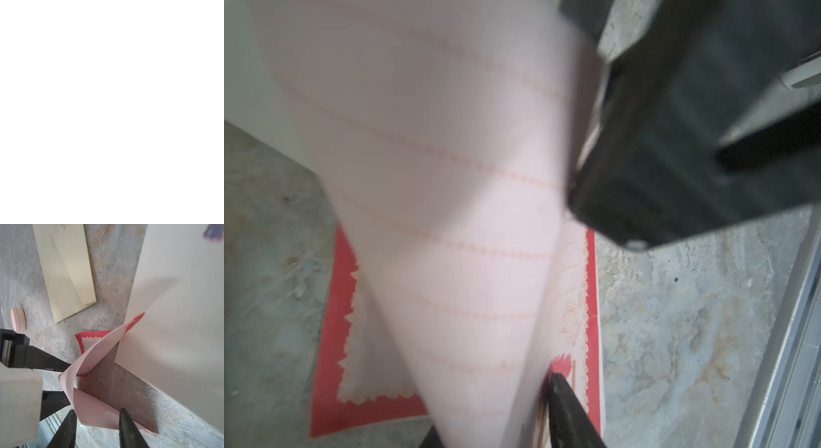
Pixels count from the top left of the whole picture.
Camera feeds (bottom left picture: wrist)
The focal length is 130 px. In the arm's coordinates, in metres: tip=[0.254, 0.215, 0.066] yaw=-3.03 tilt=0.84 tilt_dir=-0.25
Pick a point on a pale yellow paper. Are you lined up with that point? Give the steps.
Pale yellow paper: at (69, 272)
Going straight down, the gripper lands at: (130, 388)
Gap right in the image ≈ -0.085 m
Gap up in the image ≈ 0.119 m
Image right, in the arm's axes = (cos(yaw), sin(yaw)) = (cos(-3.03), sin(-3.03)) = (-0.994, -0.111)
Image up, in the arm's axes = (-sin(yaw), cos(yaw)) = (0.111, -0.994)
Move = gap right * image right + gap up * image up = -0.085 * (-0.994, -0.111) + 0.119 * (0.111, -0.994) = (0.098, -0.109) m
Target = tip + move = (0.254, 0.215) + (0.098, -0.109) = (0.352, 0.106) m
Length of the move = sqrt(0.098^2 + (-0.109)^2) = 0.147 m
Lined up (within 0.02 m)? 0.147 >= 0.02, so no
